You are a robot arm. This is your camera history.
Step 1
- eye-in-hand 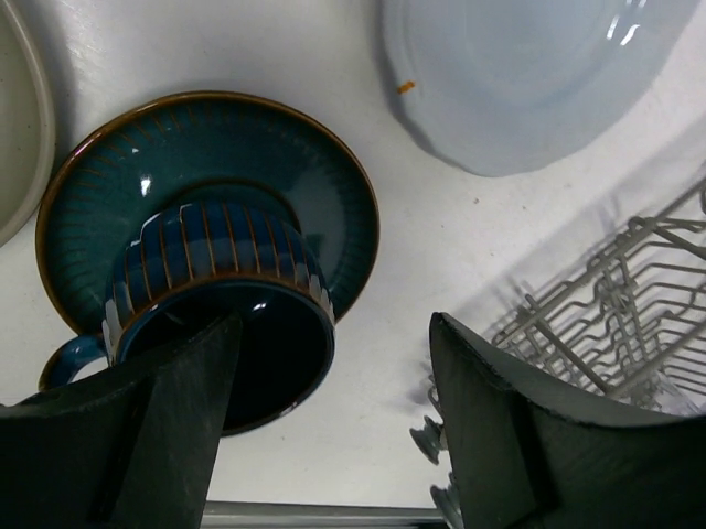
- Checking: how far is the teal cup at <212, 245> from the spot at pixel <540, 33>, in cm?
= 17.1
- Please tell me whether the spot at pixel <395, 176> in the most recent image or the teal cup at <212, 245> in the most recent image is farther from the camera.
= spot at pixel <395, 176> in the most recent image
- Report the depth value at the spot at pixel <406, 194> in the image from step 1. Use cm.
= 21.7
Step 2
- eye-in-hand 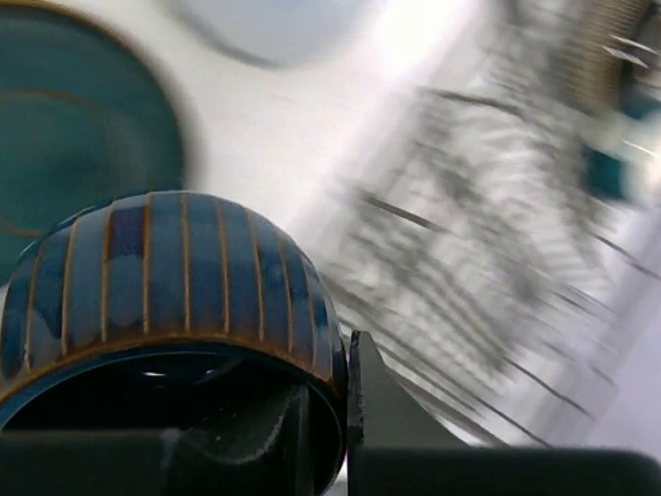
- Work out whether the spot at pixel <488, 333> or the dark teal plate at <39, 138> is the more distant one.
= spot at pixel <488, 333>
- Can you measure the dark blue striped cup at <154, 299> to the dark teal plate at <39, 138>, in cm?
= 18.7
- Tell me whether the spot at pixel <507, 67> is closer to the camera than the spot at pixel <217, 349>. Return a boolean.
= false
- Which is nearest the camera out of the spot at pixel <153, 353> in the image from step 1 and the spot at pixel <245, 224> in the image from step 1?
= spot at pixel <153, 353> in the image from step 1
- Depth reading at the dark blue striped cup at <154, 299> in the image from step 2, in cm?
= 9.7
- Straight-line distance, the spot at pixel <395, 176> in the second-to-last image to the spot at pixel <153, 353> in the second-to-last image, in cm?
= 14.2
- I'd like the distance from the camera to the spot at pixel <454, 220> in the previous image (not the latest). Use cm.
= 23.8
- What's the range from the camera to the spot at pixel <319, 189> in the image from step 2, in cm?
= 35.5
